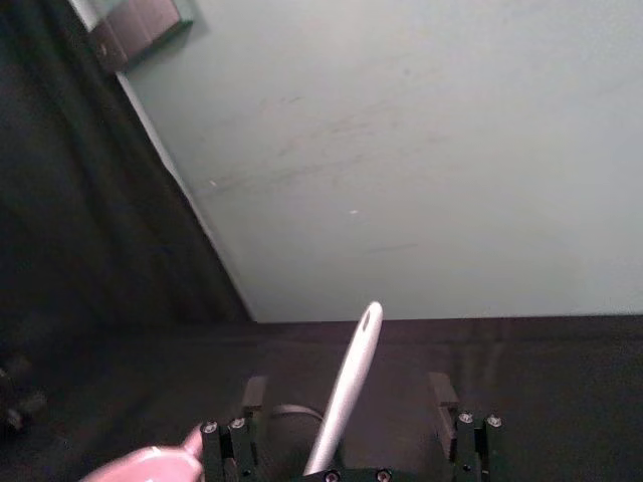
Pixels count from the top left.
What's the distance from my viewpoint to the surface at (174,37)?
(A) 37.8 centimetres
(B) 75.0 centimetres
B

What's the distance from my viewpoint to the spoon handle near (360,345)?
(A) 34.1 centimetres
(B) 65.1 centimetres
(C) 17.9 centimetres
C

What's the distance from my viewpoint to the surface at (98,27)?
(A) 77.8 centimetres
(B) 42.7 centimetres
A

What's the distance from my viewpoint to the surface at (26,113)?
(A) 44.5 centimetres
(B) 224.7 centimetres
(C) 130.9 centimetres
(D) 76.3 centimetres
D

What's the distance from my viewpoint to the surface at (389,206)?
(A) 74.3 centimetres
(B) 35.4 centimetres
A

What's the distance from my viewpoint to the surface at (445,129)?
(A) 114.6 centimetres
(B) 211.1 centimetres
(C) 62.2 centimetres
C

